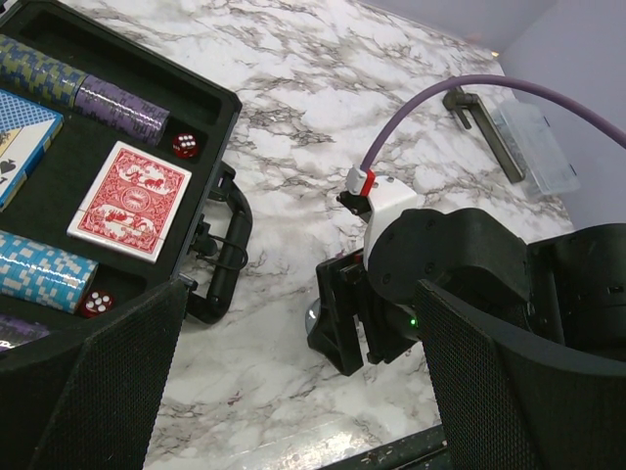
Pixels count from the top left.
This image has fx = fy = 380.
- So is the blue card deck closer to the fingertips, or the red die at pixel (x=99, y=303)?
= red die
